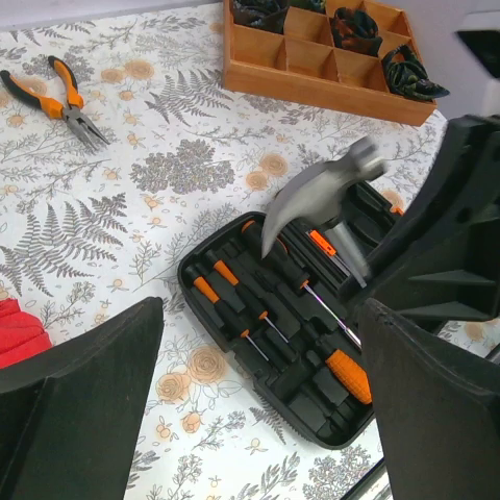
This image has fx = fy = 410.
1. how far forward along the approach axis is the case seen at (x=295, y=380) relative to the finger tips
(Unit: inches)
Roughly 3.5 inches.
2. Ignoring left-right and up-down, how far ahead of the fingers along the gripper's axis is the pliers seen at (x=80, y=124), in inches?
Roughly 14.1 inches.
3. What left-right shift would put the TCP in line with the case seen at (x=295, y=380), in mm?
Right by 31 millimeters.
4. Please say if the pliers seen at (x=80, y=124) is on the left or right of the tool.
Left.
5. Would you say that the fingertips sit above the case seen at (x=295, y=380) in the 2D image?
Yes.
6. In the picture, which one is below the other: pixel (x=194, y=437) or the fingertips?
Pixel (x=194, y=437).
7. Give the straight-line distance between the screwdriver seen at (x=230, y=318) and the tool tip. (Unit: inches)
Roughly 10.7 inches.
